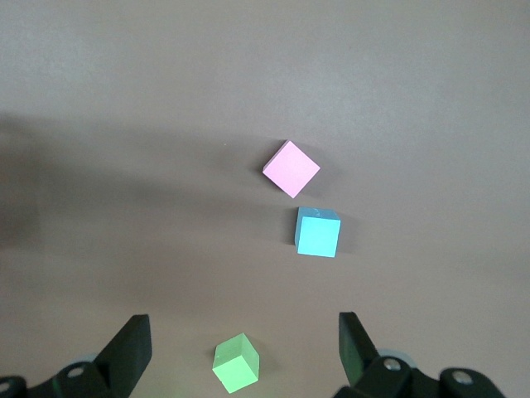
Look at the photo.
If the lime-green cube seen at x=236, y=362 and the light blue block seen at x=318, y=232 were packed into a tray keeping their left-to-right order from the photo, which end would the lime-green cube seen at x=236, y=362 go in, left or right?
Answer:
Left.
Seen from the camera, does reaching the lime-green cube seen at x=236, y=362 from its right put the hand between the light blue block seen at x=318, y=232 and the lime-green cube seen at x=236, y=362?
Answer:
Yes.
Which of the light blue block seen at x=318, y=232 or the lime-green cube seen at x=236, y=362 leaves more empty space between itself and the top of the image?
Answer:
The lime-green cube.
